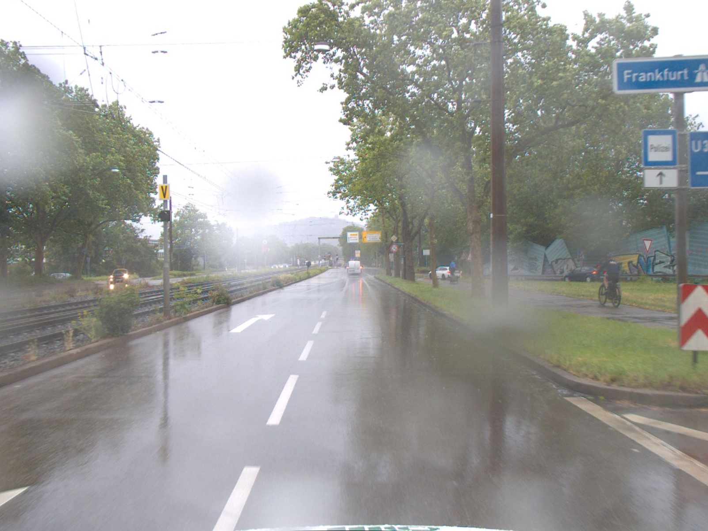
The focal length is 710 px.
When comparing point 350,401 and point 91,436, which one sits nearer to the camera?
point 91,436

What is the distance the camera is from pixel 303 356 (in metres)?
11.5

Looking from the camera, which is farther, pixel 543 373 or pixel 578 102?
pixel 578 102

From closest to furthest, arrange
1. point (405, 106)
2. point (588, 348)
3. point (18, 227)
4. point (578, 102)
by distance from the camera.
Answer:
1. point (588, 348)
2. point (578, 102)
3. point (405, 106)
4. point (18, 227)

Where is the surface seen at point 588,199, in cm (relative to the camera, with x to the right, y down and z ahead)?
(403, -108, 1232)

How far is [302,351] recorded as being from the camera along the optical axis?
1243 cm

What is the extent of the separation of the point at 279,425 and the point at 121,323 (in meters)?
7.68

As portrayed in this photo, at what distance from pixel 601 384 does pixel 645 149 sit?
4852mm

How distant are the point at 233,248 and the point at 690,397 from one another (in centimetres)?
1287

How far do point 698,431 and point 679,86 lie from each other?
7056 mm

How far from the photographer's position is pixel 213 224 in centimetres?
1879

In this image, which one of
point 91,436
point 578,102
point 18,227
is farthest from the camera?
point 18,227

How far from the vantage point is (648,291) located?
8.71 metres

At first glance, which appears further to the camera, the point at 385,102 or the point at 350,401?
the point at 385,102

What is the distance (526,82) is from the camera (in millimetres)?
12223

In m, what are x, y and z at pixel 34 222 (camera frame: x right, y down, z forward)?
(-28.53, -3.62, 63.50)

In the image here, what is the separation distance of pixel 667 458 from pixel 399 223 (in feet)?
181

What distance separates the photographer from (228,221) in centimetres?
1879

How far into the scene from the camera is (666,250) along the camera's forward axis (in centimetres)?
790

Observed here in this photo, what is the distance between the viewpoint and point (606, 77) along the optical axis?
12010mm

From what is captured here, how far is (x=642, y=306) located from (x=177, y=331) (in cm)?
1274

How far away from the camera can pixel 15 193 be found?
6131 cm

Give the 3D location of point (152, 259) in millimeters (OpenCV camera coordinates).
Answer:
(-5211, -131, 18416)
